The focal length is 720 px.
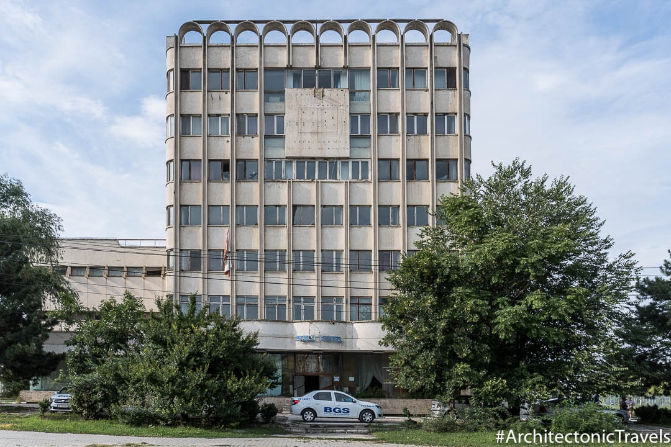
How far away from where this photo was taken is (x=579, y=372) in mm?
30297

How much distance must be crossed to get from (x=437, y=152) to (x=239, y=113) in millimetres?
13581

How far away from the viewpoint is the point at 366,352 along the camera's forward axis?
152 feet

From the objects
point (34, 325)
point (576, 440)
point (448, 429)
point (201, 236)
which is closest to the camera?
point (576, 440)

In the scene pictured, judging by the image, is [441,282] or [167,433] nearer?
[167,433]

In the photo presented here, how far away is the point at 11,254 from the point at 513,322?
83.3ft

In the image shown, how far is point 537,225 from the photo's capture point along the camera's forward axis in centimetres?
3161

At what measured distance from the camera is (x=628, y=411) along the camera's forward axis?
37.8m

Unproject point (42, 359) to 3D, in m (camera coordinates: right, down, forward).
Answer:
(-14.81, 6.86, 36.47)

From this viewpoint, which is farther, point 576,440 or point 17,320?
point 17,320

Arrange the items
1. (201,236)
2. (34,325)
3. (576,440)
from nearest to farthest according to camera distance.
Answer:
(576,440) < (34,325) < (201,236)

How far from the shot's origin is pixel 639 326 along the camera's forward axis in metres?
34.6

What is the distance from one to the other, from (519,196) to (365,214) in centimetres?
1600

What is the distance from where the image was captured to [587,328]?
3153cm

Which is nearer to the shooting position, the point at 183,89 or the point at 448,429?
the point at 448,429

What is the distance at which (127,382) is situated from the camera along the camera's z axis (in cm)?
2858

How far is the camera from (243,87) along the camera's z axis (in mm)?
48906

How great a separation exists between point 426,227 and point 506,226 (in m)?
4.38

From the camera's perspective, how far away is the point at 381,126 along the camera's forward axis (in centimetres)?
4872

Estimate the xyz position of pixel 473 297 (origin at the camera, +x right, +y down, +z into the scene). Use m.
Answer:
(5.81, 3.11, 30.47)

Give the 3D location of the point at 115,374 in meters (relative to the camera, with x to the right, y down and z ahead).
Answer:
(-8.95, 6.15, 29.31)

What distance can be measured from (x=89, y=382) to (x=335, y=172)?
76.8ft

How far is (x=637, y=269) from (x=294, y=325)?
67.8 ft
